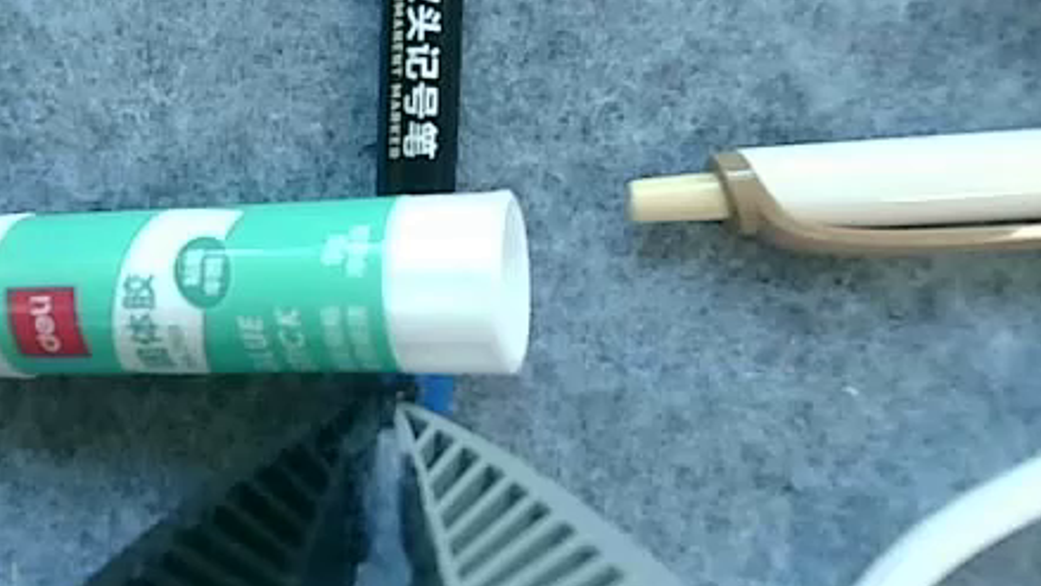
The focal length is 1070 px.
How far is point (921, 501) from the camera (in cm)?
13.2
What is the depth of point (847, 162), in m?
0.129
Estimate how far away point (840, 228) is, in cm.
12.9
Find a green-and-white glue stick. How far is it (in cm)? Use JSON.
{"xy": [411, 283], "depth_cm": 11.3}
